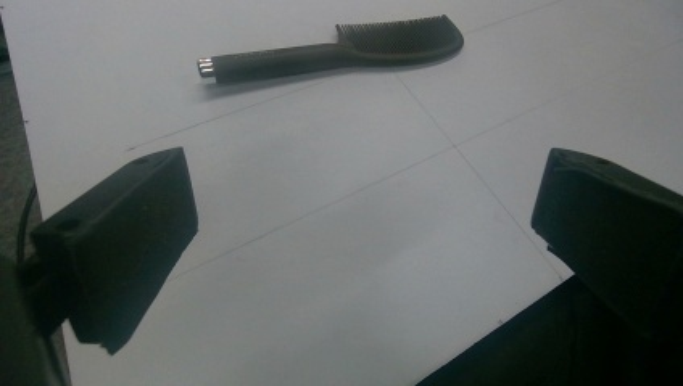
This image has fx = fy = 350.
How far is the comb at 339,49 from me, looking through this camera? approximately 26 centimetres
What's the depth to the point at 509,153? approximately 25 centimetres
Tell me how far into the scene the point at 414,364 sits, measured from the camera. approximately 18 centimetres
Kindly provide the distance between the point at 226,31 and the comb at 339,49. approximately 9 centimetres
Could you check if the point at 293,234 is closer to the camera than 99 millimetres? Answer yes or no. no
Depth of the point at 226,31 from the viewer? approximately 28 centimetres
